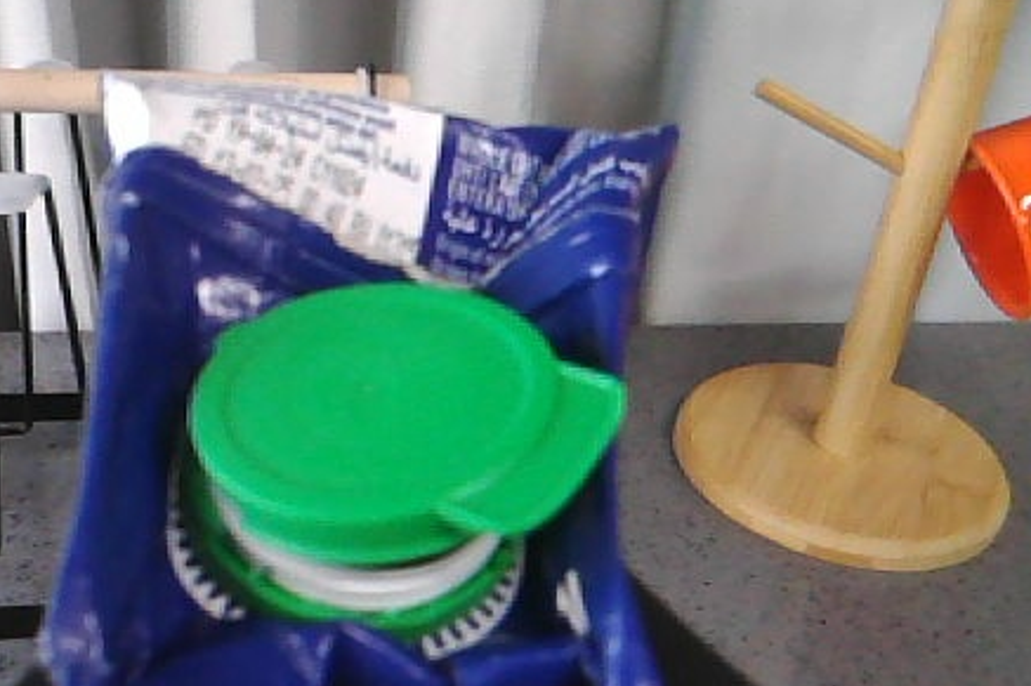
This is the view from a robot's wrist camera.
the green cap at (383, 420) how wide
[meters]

Approx. 0.032m

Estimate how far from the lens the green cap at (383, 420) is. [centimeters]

Approx. 8.7cm

